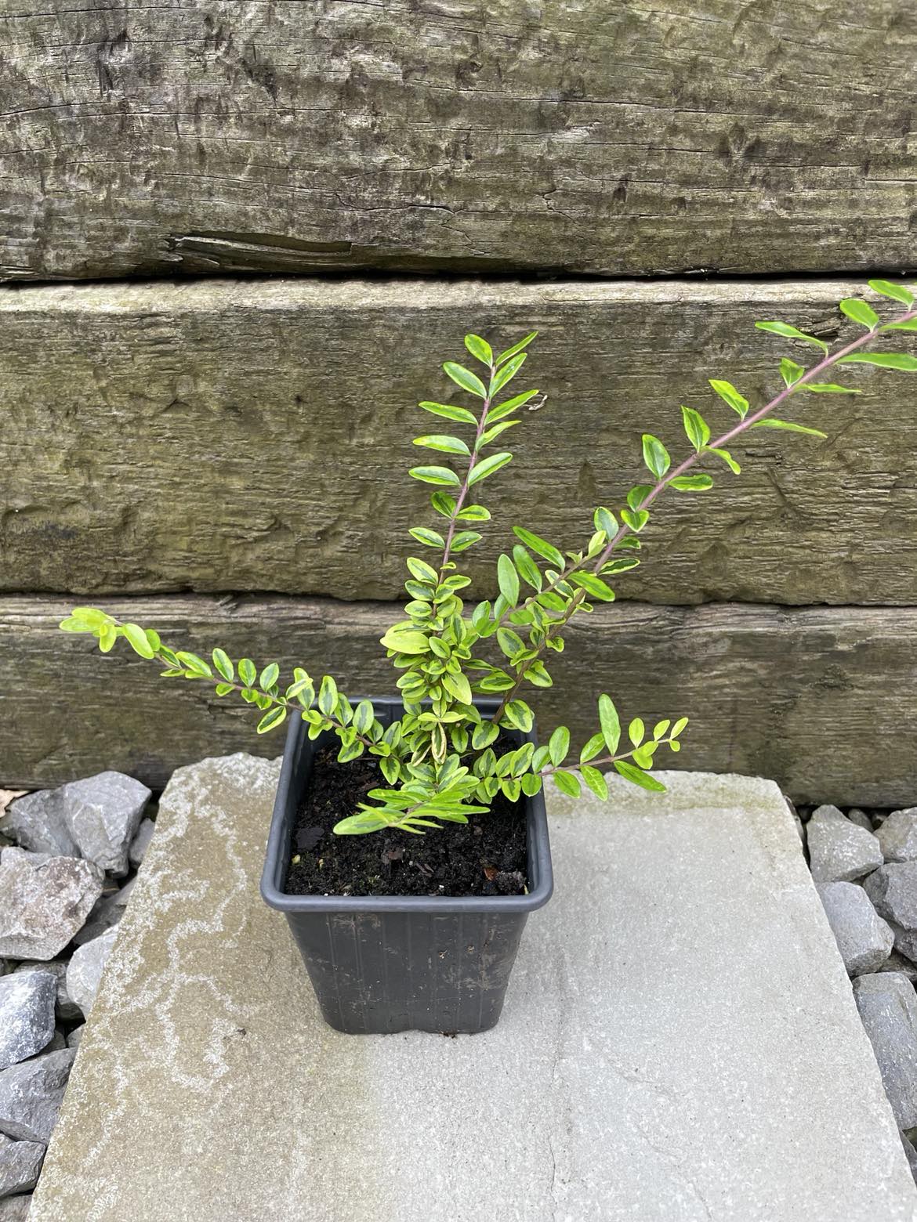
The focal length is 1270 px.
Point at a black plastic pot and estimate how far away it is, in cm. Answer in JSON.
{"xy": [401, 931], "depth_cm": 44.3}
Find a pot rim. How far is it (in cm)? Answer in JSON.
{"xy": [397, 902], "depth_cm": 42.9}
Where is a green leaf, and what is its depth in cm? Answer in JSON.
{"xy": [791, 334], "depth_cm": 39.1}
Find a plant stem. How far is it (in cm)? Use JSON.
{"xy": [466, 479], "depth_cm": 42.6}
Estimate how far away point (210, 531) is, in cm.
54.6
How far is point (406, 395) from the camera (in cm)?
50.4
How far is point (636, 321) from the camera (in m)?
0.488
